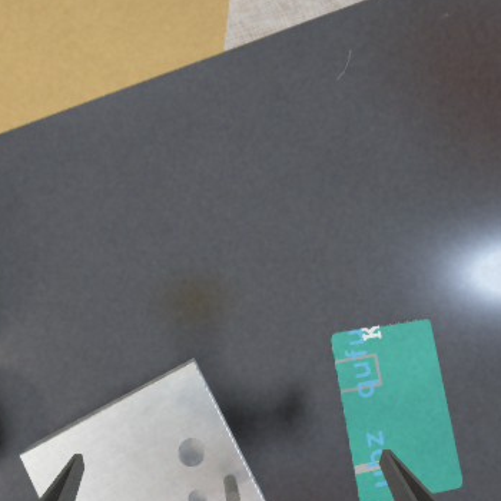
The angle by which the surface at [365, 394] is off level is 0°.
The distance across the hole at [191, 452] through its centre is 13 millimeters.
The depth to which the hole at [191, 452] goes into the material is 7 millimeters.
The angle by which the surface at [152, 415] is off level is 0°.
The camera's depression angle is 79°.
